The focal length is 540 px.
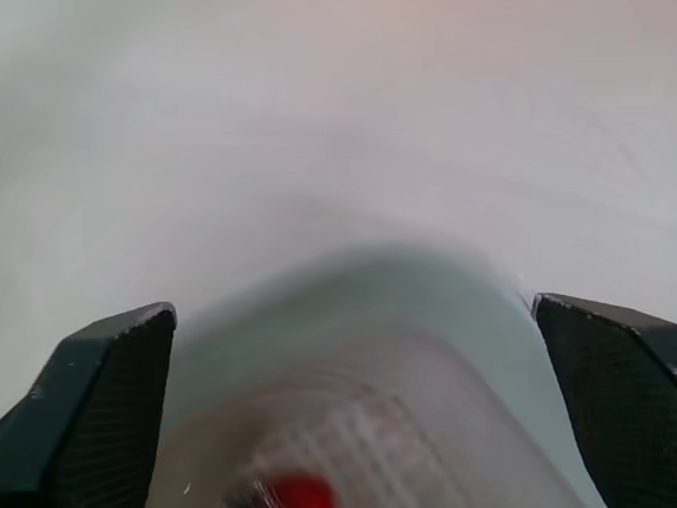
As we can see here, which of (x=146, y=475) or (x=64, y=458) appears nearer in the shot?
(x=64, y=458)

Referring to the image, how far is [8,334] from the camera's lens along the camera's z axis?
21.7 centimetres

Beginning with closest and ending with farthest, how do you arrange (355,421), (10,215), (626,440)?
(626,440) → (355,421) → (10,215)

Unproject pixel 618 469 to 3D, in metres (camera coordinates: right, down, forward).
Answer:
(0.040, 0.031, 0.077)

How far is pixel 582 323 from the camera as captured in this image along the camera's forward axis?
0.089 metres

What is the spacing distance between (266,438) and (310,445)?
0.016 meters

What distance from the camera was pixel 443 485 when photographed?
179 mm

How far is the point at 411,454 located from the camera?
18.6 cm

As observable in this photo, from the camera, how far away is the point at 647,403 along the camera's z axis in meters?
0.071

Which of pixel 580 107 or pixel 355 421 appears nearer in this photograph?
pixel 355 421

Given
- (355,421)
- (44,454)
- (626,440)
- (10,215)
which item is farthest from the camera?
(10,215)

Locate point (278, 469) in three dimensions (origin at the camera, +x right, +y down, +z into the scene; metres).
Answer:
(-0.021, 0.075, 0.185)

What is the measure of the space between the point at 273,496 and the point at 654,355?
112mm

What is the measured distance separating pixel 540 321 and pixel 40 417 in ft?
0.280

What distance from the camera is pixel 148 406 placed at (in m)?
0.083

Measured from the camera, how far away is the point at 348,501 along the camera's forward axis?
17.6 centimetres

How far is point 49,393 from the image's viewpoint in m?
0.062

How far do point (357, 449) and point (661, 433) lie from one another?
13.2 cm

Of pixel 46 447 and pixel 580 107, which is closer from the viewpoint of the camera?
pixel 46 447

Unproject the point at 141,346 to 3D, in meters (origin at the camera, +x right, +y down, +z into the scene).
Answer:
(-0.030, 0.014, 0.082)

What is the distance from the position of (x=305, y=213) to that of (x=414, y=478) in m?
0.122

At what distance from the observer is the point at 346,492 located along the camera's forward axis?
0.178 metres

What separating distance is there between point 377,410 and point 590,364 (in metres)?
0.120
